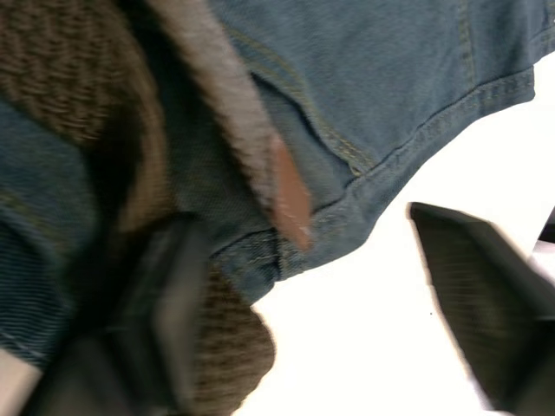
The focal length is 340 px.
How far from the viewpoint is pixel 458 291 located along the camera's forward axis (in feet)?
0.249

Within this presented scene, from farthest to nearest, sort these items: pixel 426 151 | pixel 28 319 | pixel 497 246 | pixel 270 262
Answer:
pixel 426 151 → pixel 270 262 → pixel 28 319 → pixel 497 246

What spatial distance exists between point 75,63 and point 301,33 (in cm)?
9.2

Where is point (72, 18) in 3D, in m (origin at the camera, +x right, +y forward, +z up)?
(-0.046, 0.076, 0.041)

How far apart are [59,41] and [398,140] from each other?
17.0 cm

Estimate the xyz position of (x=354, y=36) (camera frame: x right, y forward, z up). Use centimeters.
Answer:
(3.6, 16.1, 7.9)

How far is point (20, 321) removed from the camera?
0.089 metres

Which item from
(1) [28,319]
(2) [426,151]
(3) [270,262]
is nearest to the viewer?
(1) [28,319]

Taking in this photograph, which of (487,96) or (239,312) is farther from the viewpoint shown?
(487,96)

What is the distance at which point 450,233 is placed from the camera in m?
0.078

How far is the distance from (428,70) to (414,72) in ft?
0.044

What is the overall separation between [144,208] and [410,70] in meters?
0.170

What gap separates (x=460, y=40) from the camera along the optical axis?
0.695 feet

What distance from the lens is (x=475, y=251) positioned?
0.227ft

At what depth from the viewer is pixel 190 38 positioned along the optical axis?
0.090m

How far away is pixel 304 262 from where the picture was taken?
6.78 inches

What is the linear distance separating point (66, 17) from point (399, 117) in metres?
0.165

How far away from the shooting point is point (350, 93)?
16.7 cm

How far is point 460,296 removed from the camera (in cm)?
7.5

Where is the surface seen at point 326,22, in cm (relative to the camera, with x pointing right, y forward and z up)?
(2.1, 14.8, 7.8)

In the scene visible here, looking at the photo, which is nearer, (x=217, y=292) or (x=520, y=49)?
(x=217, y=292)
